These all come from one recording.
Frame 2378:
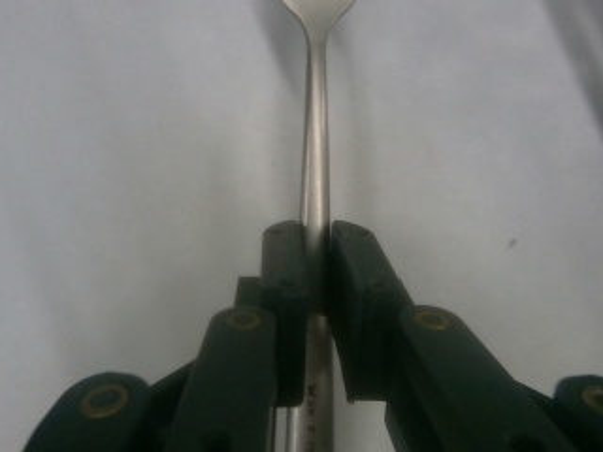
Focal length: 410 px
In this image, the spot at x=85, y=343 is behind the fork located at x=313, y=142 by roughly 3.6 cm.
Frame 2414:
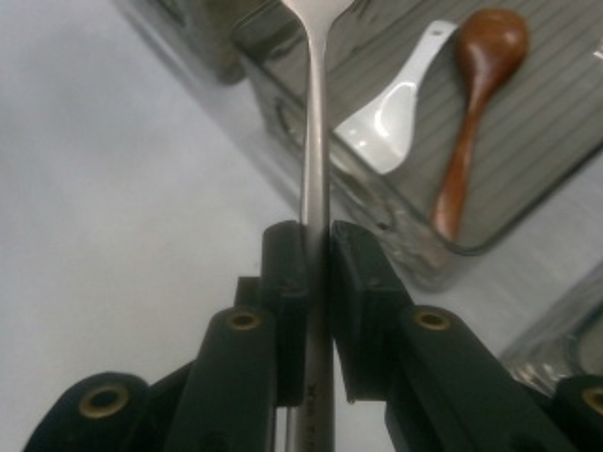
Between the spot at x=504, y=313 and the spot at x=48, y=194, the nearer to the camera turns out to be the spot at x=504, y=313.
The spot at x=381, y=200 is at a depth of 17.3 cm.
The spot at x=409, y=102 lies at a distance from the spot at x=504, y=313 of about 12.5 cm.
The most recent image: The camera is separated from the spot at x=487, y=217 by 22.6 cm.
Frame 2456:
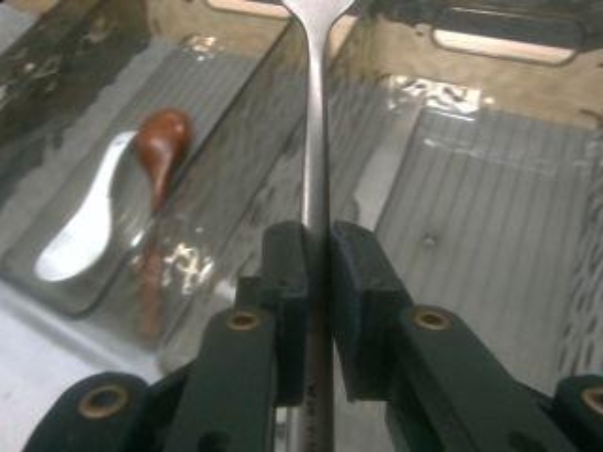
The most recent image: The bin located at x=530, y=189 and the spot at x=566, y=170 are 2.6 cm apart.
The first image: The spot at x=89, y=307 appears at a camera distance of 12.7 cm.
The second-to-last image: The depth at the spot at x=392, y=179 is 24.1 cm.
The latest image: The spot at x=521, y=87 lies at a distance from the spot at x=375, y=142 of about 9.8 cm.
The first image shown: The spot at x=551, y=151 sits 12.7 cm from the camera.
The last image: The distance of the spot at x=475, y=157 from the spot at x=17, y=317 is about 31.5 cm.
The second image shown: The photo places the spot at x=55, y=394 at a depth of 22.2 cm.
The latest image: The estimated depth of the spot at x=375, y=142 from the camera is 28.5 cm.
